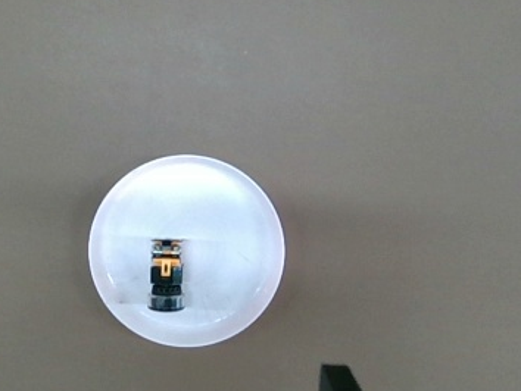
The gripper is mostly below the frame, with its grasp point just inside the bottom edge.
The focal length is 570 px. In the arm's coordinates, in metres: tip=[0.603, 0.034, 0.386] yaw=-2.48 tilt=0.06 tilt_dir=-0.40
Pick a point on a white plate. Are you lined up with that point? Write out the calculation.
White plate: pixel (199, 202)
Where the gripper would land: (191, 208)
Gap right in the picture ≈ 0.007 m
Gap up in the picture ≈ 0.006 m
Picture right, in the arm's axes = (cos(yaw), sin(yaw)) = (cos(-2.48), sin(-2.48)) = (-0.789, -0.614)
Picture up, in the arm's axes = (-sin(yaw), cos(yaw)) = (0.614, -0.789)
Move = gap right * picture right + gap up * picture up = 0.007 * (-0.789, -0.614) + 0.006 * (0.614, -0.789) = (-0.002, -0.009) m
Goal = tip + move = (0.603, 0.034) + (-0.002, -0.009) = (0.601, 0.025) m
Distance to move = sqrt((-0.002)^2 + (-0.009)^2) = 0.009 m
Lined up (within 0.02 m)? 0.009 < 0.02, so yes
